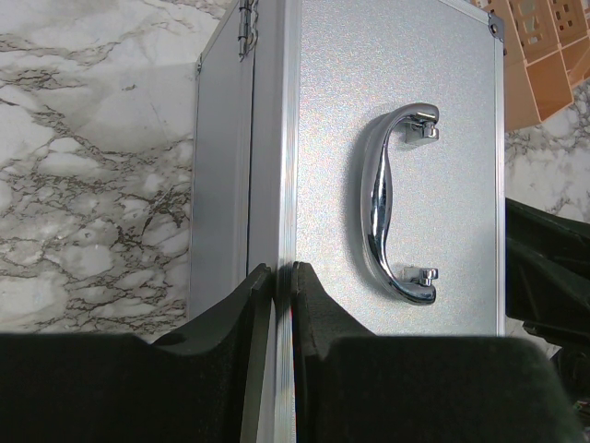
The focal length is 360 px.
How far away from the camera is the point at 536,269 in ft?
0.751

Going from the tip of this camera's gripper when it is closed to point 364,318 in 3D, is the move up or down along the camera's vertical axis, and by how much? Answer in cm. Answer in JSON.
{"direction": "down", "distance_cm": 2.4}

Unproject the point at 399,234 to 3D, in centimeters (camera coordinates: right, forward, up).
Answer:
(5.0, 17.9, -0.4)

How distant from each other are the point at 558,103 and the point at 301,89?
0.409 metres

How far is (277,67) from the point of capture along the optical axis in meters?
0.153

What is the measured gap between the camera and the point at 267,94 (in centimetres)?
16.0

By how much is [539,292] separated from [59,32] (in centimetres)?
37.0

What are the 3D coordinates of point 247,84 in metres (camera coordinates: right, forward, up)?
(-0.026, 0.181, 0.071)

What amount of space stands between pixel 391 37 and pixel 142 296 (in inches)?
9.26

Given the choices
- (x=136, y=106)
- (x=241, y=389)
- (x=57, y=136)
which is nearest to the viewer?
(x=241, y=389)

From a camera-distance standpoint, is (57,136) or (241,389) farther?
(57,136)

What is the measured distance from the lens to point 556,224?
0.772ft

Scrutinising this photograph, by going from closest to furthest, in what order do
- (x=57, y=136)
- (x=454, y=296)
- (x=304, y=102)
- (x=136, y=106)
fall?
1. (x=304, y=102)
2. (x=454, y=296)
3. (x=57, y=136)
4. (x=136, y=106)

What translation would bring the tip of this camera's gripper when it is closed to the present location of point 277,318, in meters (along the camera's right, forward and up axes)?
(-0.001, -0.006, -0.018)

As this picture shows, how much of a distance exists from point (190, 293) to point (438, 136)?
0.658 feet

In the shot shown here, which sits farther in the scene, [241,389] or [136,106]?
[136,106]

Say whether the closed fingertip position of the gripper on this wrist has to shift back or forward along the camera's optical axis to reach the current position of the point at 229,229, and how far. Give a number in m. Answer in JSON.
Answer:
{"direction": "forward", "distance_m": 0.047}

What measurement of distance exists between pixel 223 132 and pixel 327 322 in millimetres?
161

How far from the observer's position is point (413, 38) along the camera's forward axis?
18.6cm

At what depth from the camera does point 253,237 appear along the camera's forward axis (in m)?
0.167

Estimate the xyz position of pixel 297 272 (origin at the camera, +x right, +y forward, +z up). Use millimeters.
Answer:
(0, 132, -17)

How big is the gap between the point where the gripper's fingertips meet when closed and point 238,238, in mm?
42

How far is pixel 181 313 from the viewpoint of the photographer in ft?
0.918

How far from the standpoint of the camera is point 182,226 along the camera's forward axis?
28.2cm

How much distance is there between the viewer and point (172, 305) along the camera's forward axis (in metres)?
0.277

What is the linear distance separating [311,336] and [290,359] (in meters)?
0.077
